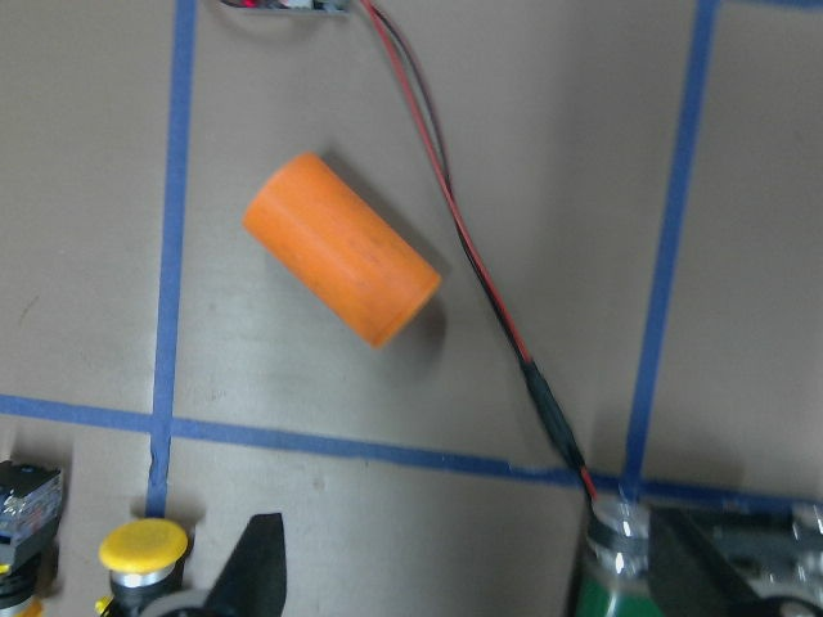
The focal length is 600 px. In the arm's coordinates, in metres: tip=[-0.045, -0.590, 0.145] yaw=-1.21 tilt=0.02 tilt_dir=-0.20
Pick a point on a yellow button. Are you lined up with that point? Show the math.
Yellow button: pixel (142, 546)
Going straight down, the gripper lands at: (438, 398)
Offset right in the picture ≈ -0.142 m
Offset up in the picture ≈ -0.062 m
Picture right, in the arm's axes = (cos(yaw), sin(yaw)) = (cos(-1.21), sin(-1.21)) = (0.353, -0.936)
Picture up, in the arm's axes = (-sin(yaw), cos(yaw)) = (0.936, 0.353)
Move = offset right × picture right + offset up × picture up = -0.142 × (0.353, -0.936) + (-0.062) × (0.936, 0.353) = (-0.108, 0.111) m
Goal = tip + move = (-0.045, -0.590) + (-0.108, 0.111) = (-0.153, -0.479) m
Distance to move = √((-0.108)² + 0.111²) = 0.155 m
Lined up (within 0.02 m)? 0.155 ≥ 0.02, so no
